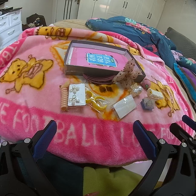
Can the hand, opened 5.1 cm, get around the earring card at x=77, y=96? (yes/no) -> Yes
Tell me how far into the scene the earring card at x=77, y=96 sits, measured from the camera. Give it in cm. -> 21 cm
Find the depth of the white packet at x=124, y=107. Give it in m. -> 0.23 m
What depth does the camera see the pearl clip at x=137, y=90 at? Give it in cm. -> 27 cm
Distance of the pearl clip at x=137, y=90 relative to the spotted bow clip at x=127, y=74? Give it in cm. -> 6 cm
